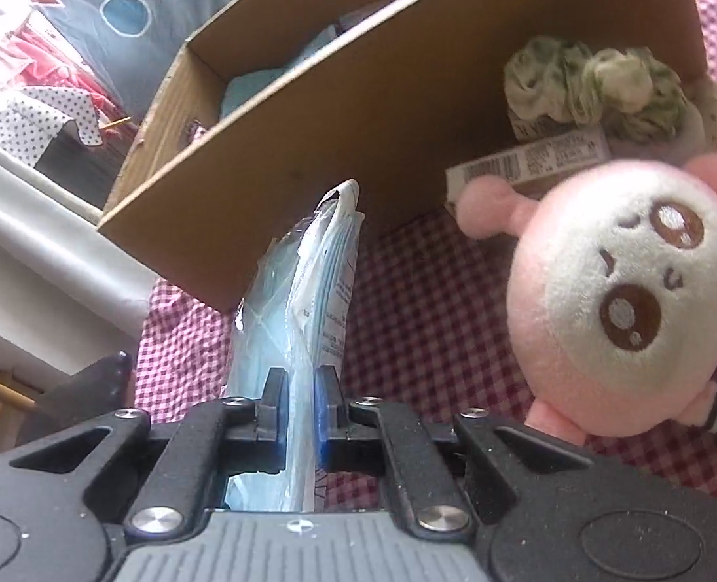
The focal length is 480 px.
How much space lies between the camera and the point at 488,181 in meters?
0.177

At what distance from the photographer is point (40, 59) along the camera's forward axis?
1.589 m

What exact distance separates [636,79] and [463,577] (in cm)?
17.2

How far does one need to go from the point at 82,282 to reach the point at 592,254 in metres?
1.188

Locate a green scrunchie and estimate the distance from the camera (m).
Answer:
[593, 87], 0.157 m

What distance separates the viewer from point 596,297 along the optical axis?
0.129m

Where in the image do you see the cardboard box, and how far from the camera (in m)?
(403,77), 0.209 m

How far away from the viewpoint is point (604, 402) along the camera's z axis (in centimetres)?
13.4

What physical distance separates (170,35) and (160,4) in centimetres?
14.3

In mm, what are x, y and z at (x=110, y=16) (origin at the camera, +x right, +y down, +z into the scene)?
(-949, -1081, 1520)

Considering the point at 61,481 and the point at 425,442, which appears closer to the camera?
the point at 61,481

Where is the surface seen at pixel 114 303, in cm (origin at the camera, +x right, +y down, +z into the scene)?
(-60.8, 3.6, 112.2)

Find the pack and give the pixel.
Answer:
[304,312]

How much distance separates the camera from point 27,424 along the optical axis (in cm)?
62.3

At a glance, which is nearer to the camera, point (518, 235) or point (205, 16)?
point (518, 235)

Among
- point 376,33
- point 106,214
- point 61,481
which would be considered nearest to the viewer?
point 61,481

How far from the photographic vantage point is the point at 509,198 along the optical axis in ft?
0.568

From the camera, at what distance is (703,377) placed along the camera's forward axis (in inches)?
4.92

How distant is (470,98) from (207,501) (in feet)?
0.696

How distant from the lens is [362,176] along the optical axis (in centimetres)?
25.7
